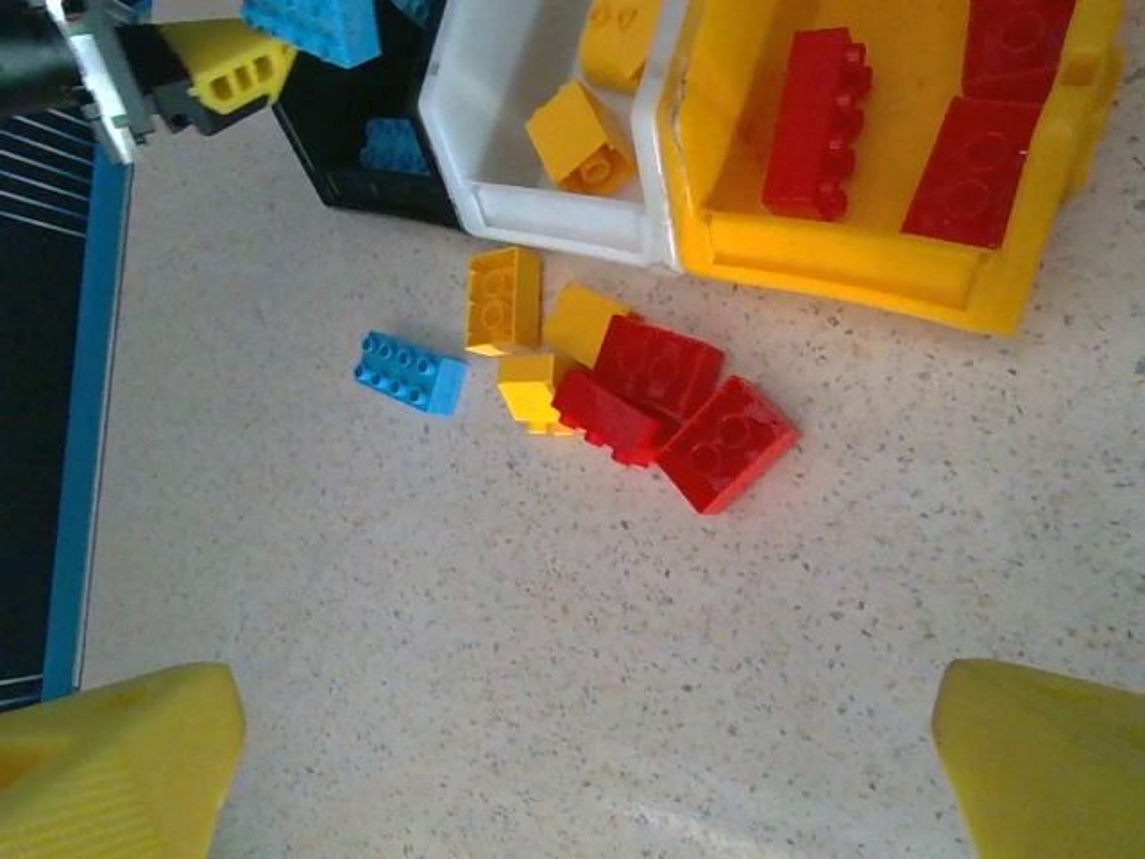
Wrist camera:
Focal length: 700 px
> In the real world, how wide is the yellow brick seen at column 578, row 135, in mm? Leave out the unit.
50
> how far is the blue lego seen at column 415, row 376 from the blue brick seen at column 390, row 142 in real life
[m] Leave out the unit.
0.139
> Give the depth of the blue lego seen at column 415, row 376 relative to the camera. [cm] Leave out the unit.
37.3
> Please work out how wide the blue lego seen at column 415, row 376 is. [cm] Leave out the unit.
3.0
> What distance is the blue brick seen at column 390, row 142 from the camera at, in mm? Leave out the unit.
397
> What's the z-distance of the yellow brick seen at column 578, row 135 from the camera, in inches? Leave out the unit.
12.1
